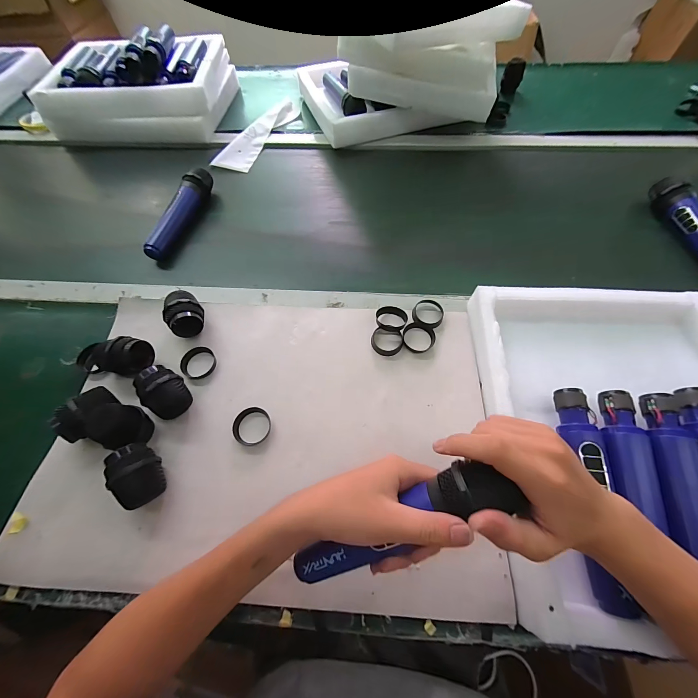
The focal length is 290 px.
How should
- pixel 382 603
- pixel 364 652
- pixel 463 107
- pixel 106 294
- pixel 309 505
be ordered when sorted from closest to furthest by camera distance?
pixel 309 505, pixel 382 603, pixel 364 652, pixel 106 294, pixel 463 107

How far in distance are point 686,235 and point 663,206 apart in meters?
0.07

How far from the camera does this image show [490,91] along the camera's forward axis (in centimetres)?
55.5

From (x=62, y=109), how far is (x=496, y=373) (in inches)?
38.37

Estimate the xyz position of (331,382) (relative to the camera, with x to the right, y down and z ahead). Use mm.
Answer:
(-23, 44, 383)

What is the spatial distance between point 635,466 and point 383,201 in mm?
585

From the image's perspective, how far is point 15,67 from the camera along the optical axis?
2.542 feet

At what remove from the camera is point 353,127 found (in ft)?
1.98

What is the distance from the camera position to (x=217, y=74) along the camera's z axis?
0.67m

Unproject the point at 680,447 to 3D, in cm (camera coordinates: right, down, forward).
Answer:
(32.1, 9.6, 28.4)

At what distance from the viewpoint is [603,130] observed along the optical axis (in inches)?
25.90

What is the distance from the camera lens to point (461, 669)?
13.42 inches

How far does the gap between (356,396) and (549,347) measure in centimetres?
24.6

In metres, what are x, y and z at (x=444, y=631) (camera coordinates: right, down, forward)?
(0.087, 0.258, 0.268)

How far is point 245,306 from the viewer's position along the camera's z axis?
0.44m

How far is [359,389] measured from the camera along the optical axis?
14.85 inches

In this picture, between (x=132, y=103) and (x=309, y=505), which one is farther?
(x=132, y=103)

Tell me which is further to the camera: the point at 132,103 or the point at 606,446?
the point at 132,103

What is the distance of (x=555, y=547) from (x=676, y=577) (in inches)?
3.65

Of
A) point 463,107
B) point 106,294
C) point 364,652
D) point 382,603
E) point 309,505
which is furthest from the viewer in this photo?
point 463,107

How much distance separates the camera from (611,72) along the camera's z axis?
0.77 metres

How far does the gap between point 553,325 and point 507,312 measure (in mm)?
58
